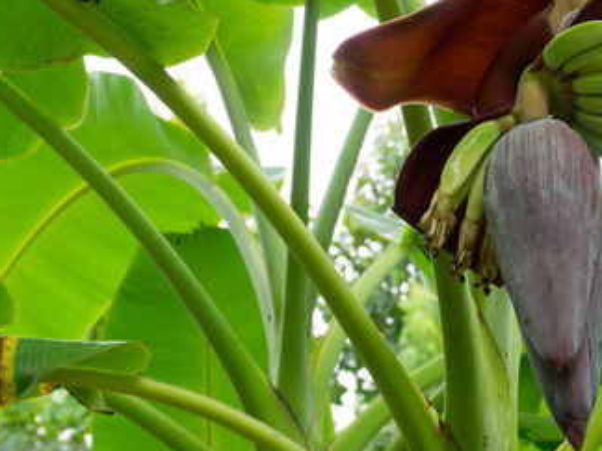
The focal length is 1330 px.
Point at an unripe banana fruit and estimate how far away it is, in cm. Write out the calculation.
Pixel: (459, 180)
Edges: (428, 247), (506, 115)
Size in the image = √((506 − 428)² + (247 − 115)²) = 153 px
Actual size ≈ 11.2 cm
Depth = focal length × actual size / size in the image = 1330 × 11.2 / 153 = 97.4 cm
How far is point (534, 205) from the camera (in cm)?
90.2
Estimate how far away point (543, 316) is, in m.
0.878
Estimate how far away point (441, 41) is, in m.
1.056
